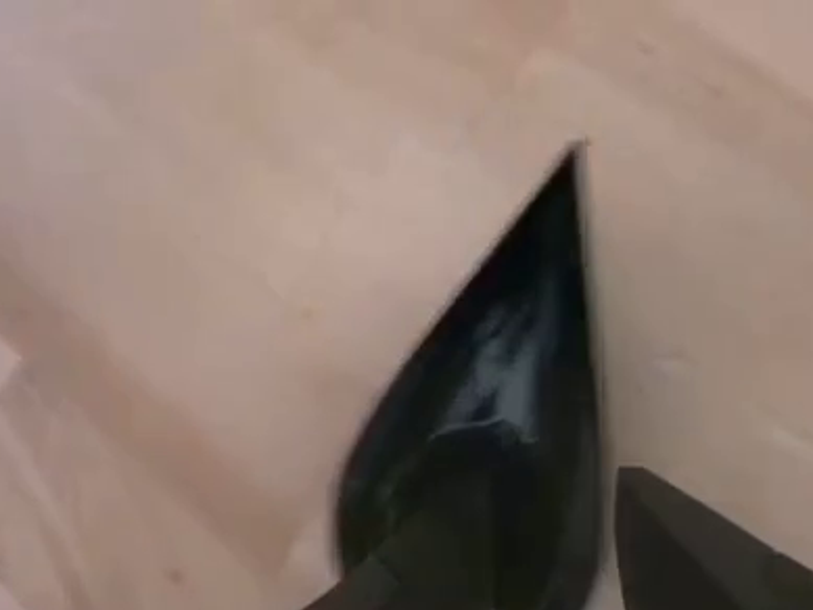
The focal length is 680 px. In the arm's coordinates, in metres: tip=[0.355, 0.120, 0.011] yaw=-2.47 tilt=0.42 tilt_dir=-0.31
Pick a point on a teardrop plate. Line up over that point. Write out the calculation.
Teardrop plate: at (483, 397)
Spot straight below the gripper: (570, 484)
Error right in the picture ≈ -0.015 m
Error up in the picture ≈ 0.015 m
Picture right, in the arm's axes = (cos(yaw), sin(yaw)) = (cos(-2.47), sin(-2.47)) = (-0.783, -0.622)
Picture up, in the arm's axes = (-sin(yaw), cos(yaw)) = (0.622, -0.783)
Move = error right × picture right + error up × picture up = -0.015 × (-0.783, -0.622) + 0.015 × (0.622, -0.783) = (0.021, -0.002) m
Goal = tip + move = (0.355, 0.120) + (0.021, -0.002) = (0.376, 0.118) m
Distance to move = √(0.021² + (-0.002)²) = 0.021 m
Lined up already (within 0.02 m)? 0.021 ≥ 0.02, so no
